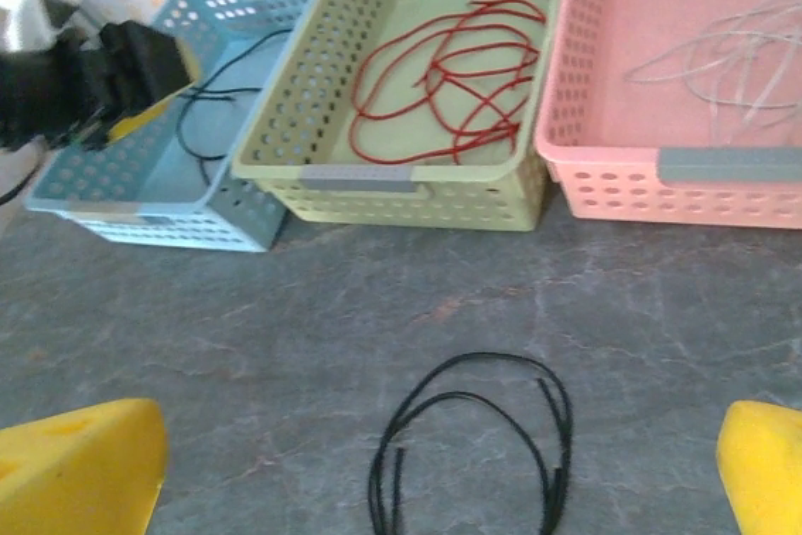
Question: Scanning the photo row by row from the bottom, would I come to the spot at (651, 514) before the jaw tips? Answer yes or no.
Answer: yes

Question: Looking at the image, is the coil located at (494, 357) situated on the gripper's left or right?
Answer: right

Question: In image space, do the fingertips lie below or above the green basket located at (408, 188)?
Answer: below

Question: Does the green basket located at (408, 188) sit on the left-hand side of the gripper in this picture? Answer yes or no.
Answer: yes

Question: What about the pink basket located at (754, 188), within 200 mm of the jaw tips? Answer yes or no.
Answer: no

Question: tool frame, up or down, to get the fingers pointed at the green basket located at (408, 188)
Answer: down

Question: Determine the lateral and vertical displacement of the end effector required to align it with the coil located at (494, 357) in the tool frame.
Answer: right: 3.1 cm, down: 14.6 cm

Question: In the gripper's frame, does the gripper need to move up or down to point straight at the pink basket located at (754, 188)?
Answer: down

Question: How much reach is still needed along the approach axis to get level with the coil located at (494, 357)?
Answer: 19.2 cm

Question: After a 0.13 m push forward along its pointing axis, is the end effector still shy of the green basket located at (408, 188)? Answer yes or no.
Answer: yes

